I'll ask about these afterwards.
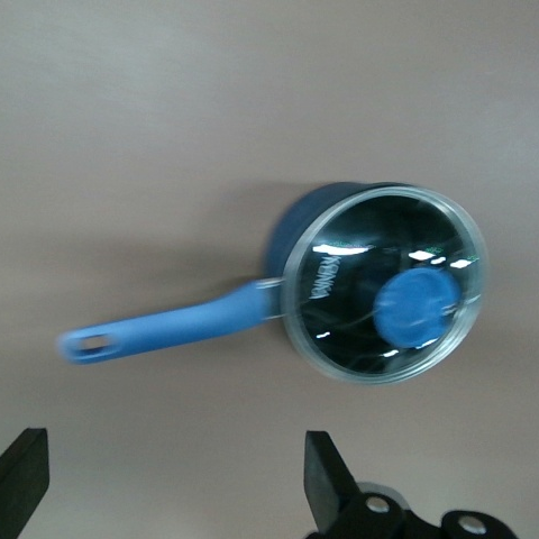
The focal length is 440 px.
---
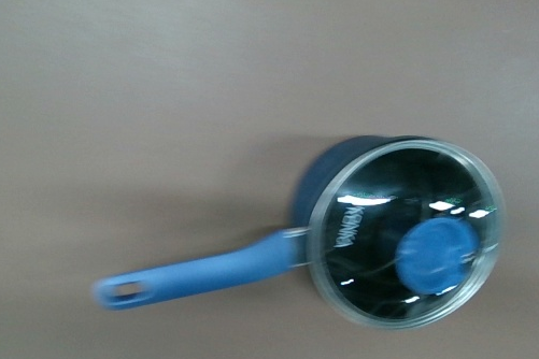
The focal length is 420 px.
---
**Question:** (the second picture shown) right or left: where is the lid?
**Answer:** Right.

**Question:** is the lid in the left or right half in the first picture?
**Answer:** Right.

